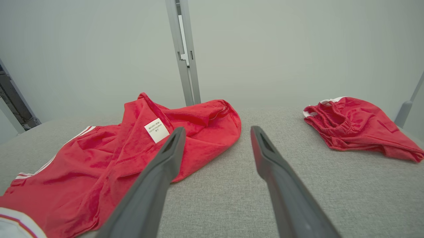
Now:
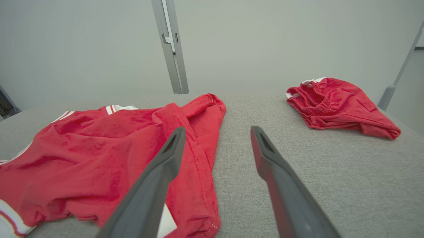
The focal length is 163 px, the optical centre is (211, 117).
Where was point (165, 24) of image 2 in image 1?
[181, 43]
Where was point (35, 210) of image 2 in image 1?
[61, 228]
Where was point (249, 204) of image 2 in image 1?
[274, 230]
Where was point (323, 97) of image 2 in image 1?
[344, 118]
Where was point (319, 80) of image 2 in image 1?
[337, 100]
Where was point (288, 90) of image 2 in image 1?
[305, 109]
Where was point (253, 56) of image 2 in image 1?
[266, 72]
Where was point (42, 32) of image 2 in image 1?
[65, 48]
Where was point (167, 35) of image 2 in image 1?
[183, 52]
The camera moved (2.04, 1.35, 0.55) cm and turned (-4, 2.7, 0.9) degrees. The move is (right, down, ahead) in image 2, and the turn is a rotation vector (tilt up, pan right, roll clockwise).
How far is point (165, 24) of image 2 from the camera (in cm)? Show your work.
Same point in image 1: (181, 43)
Lens distortion: small
With the camera's turn undone = (181, 43) rotated by (4, -2.7, -0.9) degrees = (170, 29)
Parallax in x = 170 - 165 = 5 px, too small to triangulate
Depth by eye ~ 65.1 cm
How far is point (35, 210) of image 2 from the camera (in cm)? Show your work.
Same point in image 1: (61, 228)
Lens distortion: too large to triangulate
Depth by eye ~ 17.9 cm
